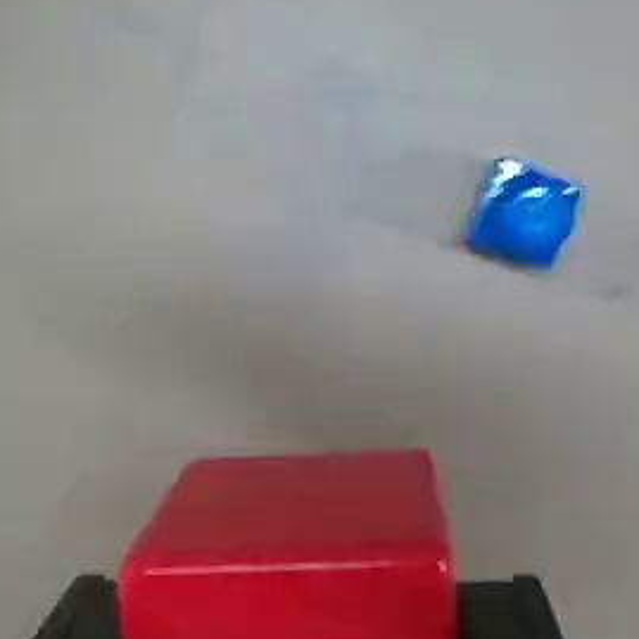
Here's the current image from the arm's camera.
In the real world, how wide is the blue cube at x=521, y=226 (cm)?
Looks like 3.2 centimetres.
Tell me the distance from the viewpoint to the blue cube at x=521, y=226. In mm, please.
Around 305 millimetres.
